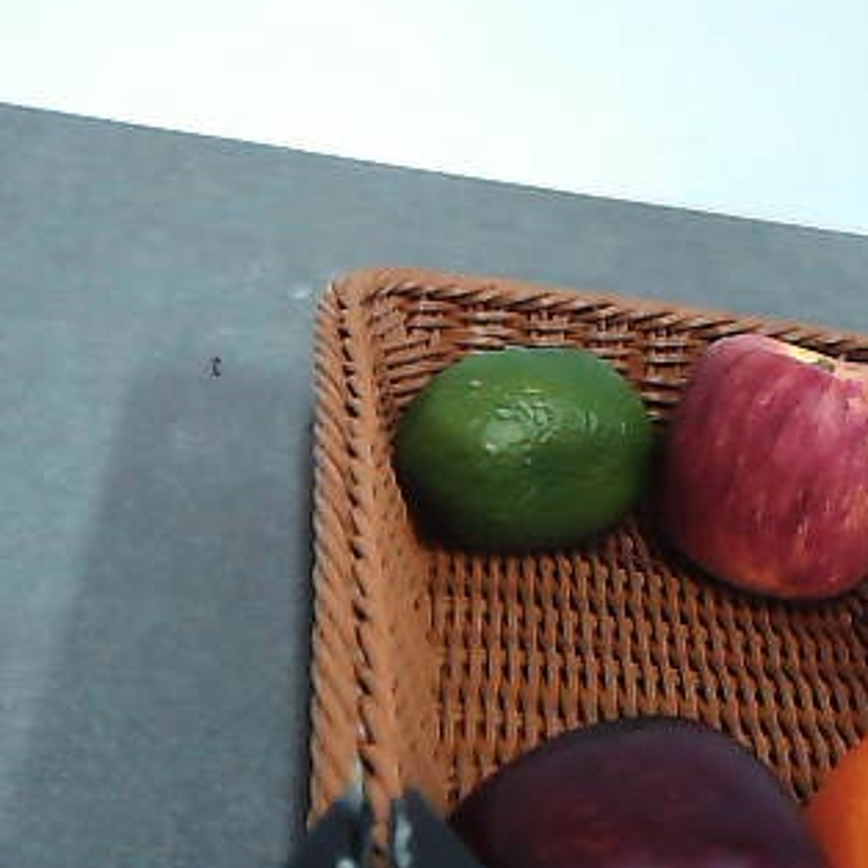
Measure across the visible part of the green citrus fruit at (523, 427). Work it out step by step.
Real size ≈ 5.7 cm
Opposite edges: (523, 349), (523, 551)
Apparent size = 551 - 349 = 202 px
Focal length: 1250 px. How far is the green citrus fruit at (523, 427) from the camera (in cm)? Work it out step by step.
Distance from the camera = focal length × real size / apparent size = 1250 × 5.7 / 202 = 35.3 cm
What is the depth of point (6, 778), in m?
0.281
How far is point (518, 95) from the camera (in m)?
0.703
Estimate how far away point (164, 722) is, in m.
0.304
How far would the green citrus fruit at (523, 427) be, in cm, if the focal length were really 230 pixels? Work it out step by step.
Distance from the camera = focal length × real size / apparent size = 230 × 5.7 / 202 = 6.5 cm
